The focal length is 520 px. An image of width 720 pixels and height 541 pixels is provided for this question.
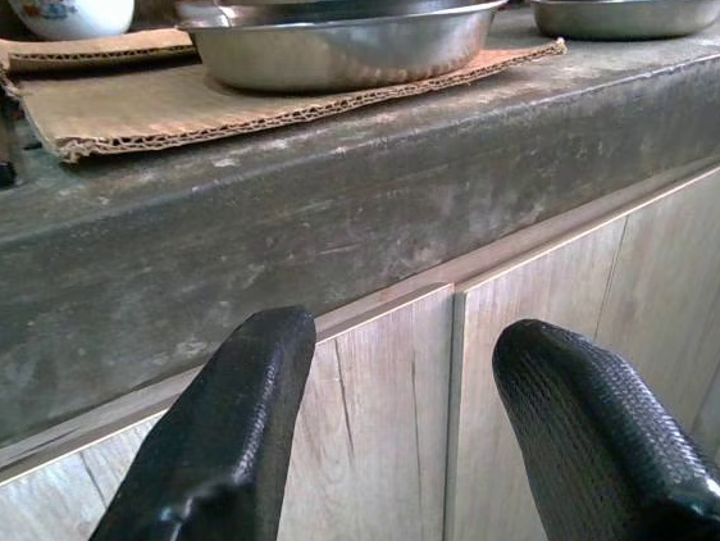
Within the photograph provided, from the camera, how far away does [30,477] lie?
0.195 meters

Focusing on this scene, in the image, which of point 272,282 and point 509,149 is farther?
point 509,149

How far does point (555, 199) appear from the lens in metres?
0.304

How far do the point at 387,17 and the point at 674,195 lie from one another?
27.7cm

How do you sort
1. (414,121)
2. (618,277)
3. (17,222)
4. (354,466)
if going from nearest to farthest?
(17,222), (414,121), (354,466), (618,277)

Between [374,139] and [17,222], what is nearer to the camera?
[17,222]

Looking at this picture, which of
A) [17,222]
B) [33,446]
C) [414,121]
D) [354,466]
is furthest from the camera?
[354,466]

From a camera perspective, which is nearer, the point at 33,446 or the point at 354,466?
the point at 33,446

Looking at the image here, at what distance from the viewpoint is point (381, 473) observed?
0.326 metres

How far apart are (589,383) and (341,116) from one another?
0.648 ft

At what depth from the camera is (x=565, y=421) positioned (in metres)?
0.072

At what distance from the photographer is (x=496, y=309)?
31.4 centimetres

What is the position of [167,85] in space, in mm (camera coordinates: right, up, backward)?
(-112, 107, -306)

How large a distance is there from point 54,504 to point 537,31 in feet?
1.615

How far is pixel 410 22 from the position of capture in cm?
23.5

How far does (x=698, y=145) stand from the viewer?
0.379 m

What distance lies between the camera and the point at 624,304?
0.417m

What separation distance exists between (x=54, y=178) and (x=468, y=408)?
268 millimetres

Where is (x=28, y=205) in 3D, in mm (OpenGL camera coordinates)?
(-110, 21, -175)

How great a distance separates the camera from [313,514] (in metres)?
0.306

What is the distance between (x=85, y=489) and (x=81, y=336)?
0.240ft

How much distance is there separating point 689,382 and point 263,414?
28.50 inches

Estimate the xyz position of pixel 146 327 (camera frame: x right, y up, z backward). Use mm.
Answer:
(-78, -21, -193)
